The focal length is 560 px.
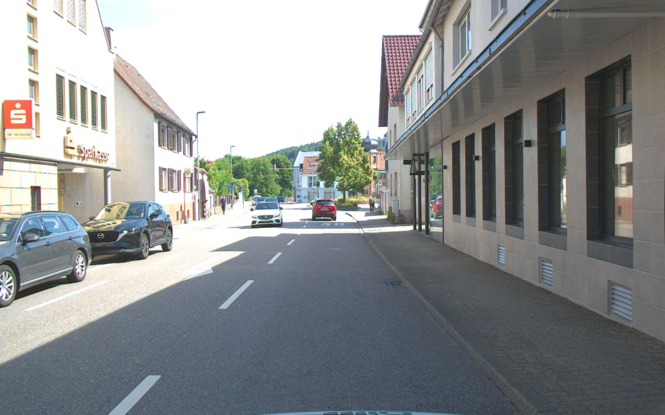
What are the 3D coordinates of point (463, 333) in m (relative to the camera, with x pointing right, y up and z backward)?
(1.42, -1.40, -6.33)

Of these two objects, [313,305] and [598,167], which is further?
[313,305]

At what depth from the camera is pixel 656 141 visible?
5521 mm

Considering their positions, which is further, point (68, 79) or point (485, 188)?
point (68, 79)

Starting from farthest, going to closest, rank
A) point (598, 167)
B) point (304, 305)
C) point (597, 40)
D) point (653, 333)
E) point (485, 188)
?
point (485, 188) → point (304, 305) → point (598, 167) → point (597, 40) → point (653, 333)

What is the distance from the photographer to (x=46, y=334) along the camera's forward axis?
6.49 m

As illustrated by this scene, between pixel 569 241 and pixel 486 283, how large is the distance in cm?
197

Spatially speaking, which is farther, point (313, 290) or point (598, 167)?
point (313, 290)

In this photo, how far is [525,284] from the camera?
912 cm

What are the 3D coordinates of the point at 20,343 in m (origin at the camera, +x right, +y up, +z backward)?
(-3.42, -1.43, -6.01)

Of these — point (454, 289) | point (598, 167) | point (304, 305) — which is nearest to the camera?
point (598, 167)

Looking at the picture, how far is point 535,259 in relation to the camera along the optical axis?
9.43m

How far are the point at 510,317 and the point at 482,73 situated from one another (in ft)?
10.4

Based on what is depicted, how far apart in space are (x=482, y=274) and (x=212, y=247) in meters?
11.6

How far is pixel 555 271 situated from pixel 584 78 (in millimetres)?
2798

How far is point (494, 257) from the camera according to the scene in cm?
1196

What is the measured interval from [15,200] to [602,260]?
16.5 metres

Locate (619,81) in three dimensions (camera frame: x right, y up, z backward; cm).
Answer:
(315, 131, -625)

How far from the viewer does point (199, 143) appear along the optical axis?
44305mm

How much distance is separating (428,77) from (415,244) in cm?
593

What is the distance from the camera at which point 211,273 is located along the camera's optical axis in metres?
12.0

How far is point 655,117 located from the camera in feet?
18.2

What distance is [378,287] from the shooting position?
10.2 m
